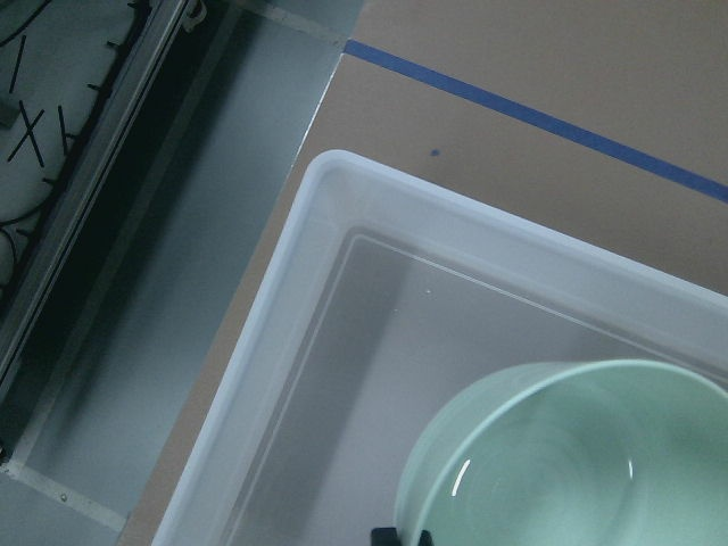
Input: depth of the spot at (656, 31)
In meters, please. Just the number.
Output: 0.334
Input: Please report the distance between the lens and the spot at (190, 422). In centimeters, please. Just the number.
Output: 32.2
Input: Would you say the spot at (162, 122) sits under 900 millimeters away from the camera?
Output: no
